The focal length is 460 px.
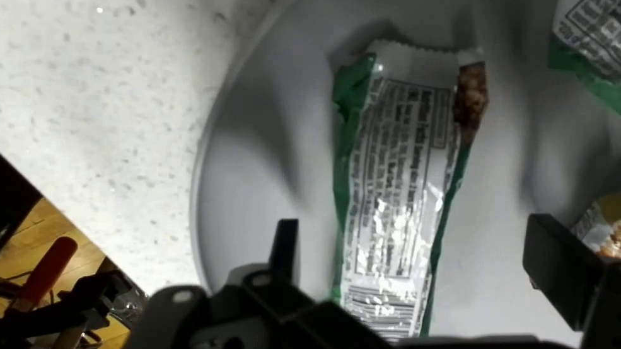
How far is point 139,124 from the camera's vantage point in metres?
0.164

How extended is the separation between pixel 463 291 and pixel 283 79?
124mm

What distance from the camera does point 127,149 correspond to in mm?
169

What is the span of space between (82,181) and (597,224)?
18.6 cm

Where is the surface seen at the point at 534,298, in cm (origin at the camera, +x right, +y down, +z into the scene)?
(10.1, 5.6, 20.3)

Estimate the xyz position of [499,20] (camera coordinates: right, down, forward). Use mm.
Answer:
(57, -47, 139)

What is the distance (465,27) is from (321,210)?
3.21 inches

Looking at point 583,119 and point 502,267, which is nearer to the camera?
point 583,119

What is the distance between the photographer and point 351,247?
152 millimetres

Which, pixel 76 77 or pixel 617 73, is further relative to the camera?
pixel 76 77

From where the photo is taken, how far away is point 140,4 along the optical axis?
0.469 feet

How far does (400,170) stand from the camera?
141 millimetres

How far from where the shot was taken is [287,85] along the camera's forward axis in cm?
14.7

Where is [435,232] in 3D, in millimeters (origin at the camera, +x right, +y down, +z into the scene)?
(40, 19, 144)

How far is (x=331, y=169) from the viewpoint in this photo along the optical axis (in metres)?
0.167

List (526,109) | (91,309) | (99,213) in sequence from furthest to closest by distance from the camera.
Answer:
(91,309)
(99,213)
(526,109)

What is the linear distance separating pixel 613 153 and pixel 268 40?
0.129 meters

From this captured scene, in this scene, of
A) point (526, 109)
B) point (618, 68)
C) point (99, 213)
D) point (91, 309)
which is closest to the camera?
point (618, 68)

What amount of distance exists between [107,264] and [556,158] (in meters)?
0.368

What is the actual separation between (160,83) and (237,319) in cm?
8.7

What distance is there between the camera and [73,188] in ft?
0.585

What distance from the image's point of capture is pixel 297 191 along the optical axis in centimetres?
17.1

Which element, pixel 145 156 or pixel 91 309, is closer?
pixel 145 156
